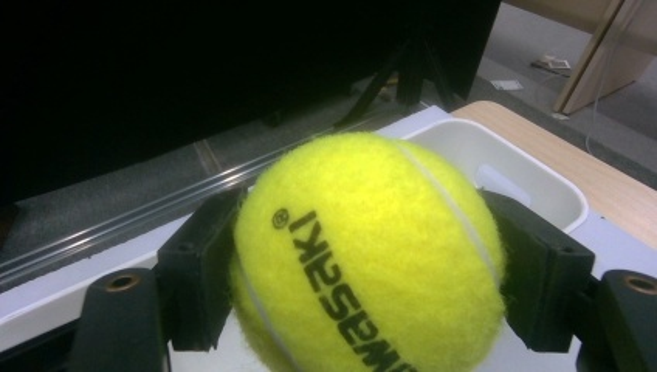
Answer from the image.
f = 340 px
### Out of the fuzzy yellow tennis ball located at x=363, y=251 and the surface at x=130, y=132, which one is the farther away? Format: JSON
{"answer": "surface at x=130, y=132"}

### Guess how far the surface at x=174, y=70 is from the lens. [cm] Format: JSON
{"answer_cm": 106.4}

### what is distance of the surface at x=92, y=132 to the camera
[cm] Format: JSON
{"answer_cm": 106.5}

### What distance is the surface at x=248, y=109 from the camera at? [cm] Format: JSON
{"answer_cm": 131.5}

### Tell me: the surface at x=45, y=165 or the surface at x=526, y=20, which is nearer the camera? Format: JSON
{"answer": "surface at x=45, y=165"}

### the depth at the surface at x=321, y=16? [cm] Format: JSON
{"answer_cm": 118.6}

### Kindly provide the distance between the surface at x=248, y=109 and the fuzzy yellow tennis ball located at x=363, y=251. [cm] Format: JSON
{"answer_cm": 132.6}

